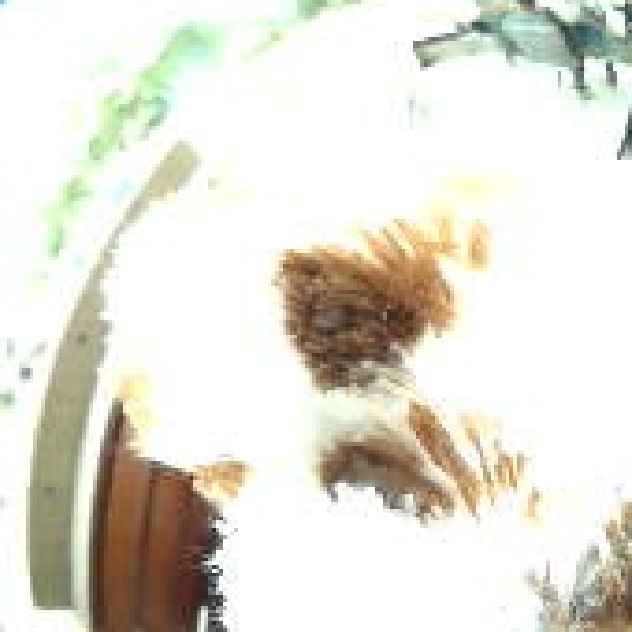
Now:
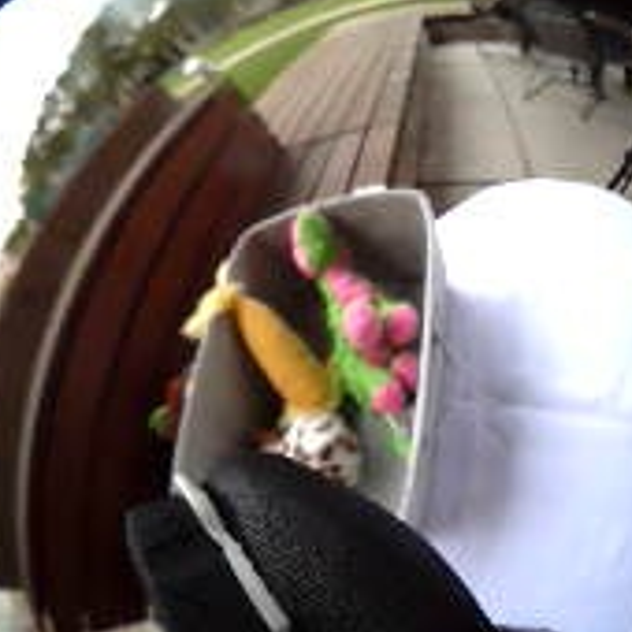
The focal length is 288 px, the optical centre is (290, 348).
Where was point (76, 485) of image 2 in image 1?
[130, 508]
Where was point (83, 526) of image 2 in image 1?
[136, 547]
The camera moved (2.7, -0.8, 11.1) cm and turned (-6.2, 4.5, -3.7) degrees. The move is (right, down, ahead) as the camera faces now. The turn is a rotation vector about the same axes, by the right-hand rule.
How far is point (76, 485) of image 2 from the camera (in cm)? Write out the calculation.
Match in image 1: (130, 508)
Lens distortion: too large to triangulate
Estimated depth ≈ 67.1 cm
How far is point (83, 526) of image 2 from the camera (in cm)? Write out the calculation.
Match in image 1: (136, 547)
Lens distortion: too large to triangulate
Estimated depth ≈ 66.4 cm
